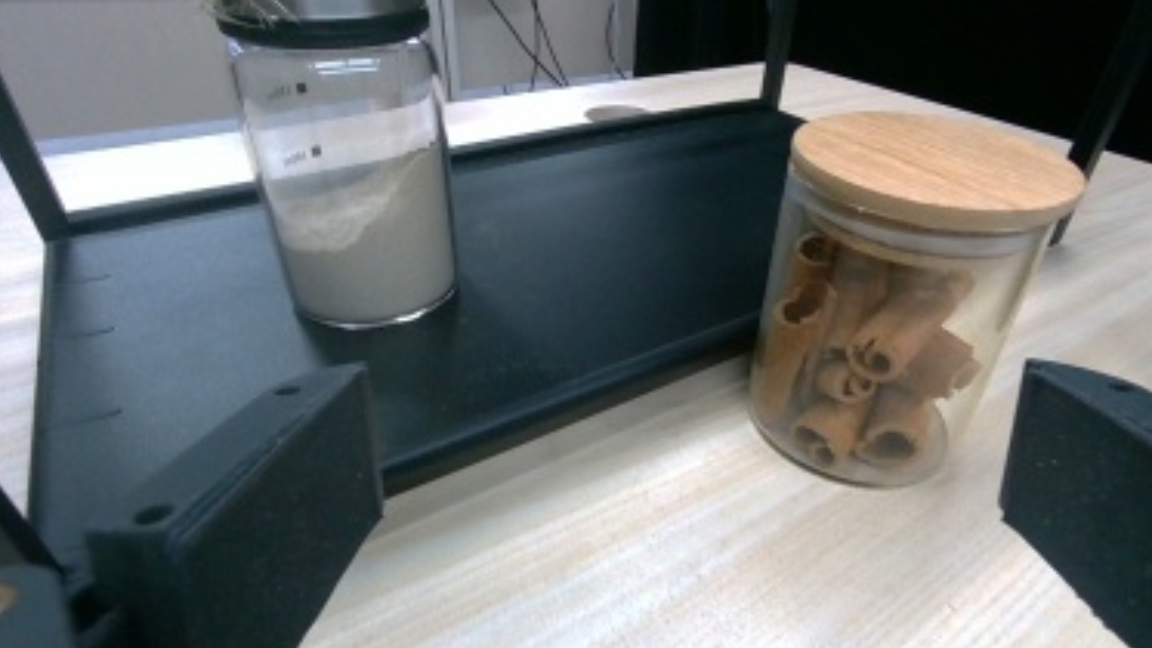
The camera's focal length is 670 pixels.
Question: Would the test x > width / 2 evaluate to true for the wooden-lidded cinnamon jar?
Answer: Yes.

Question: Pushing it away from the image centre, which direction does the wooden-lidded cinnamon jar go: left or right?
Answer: Right.

